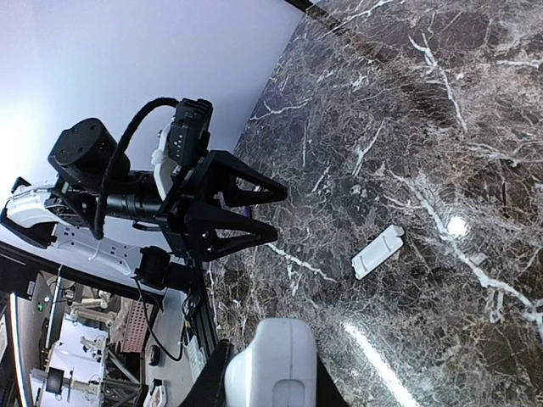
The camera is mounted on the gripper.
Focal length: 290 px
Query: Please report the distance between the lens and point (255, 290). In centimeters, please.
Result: ~41.1 cm
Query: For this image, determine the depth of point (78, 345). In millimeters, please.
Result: ~3190 mm
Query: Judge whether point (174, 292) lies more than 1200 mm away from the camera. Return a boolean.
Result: false
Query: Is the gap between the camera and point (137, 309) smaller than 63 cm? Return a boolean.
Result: false
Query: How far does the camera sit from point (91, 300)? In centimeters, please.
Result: ~106.5 cm
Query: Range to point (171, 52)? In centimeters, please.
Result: ~64.4 cm
